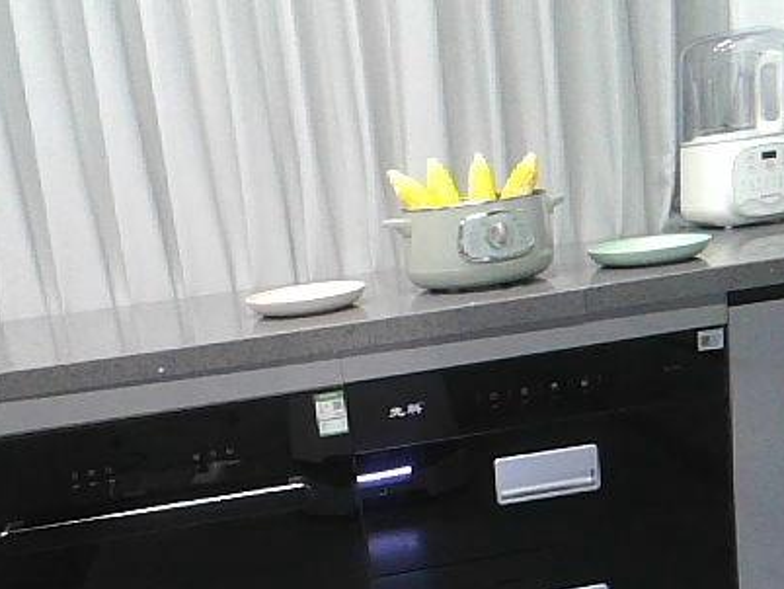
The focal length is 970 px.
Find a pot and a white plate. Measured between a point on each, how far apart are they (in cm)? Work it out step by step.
Pot: pixel (470, 244), depth ≈ 148.9 cm
White plate: pixel (307, 297), depth ≈ 162.7 cm
Difference across the image ≈ 26.8 cm
Depth difference = 162.7 − 148.9 = 13.8 cm
Total distance = √(difference across the image² + depth difference²) = √(26.8² + 13.8²) = 30.1 cm
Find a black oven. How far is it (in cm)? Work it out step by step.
Location: (545, 496)
Edge pixels: (371, 563), (732, 509)
Size in pixels = √((732 − 371)² + (563 − 509)²) = 365 px
Actual size ≈ 58.4 cm
Distance = focal length × actual size ÷ size in pixels = 970 × 58.4 ÷ 365 = 155.2 cm
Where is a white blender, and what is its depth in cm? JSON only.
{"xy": [740, 157], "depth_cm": 184.9}
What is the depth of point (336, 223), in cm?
200.8
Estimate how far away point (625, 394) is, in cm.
149.4
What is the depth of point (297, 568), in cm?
148.8
